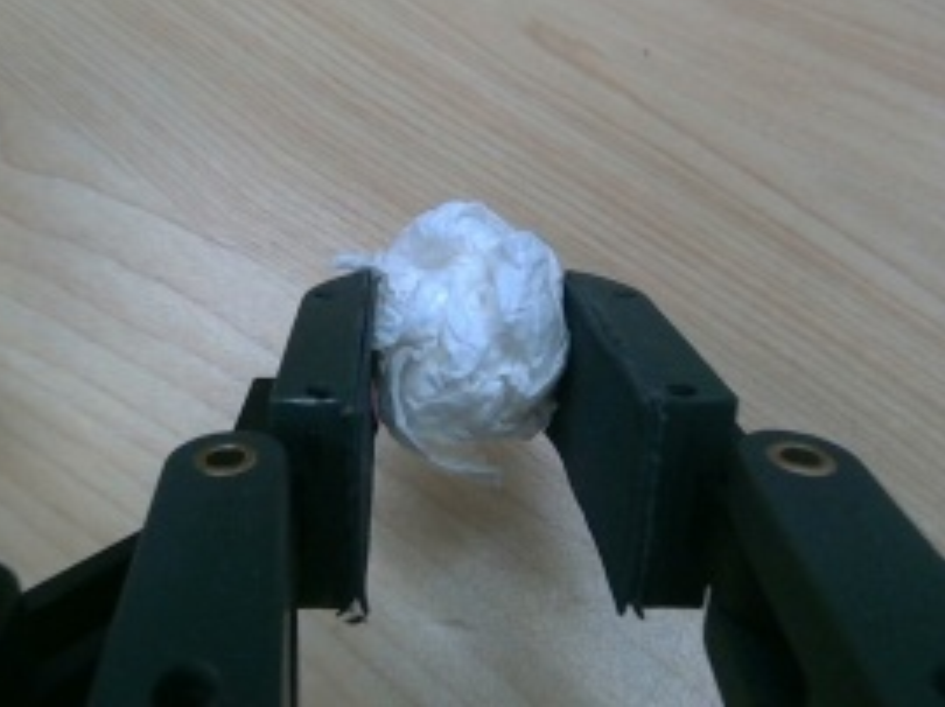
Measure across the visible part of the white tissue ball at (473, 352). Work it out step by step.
Physical size: about 3.2 cm
Edges: (447, 204), (489, 438)
Apparent size = sqrt((489 - 447)^2 + (438 - 204)^2) = 238 px
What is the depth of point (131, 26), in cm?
19.4
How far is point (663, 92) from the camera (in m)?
0.178
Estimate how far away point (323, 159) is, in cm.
17.2
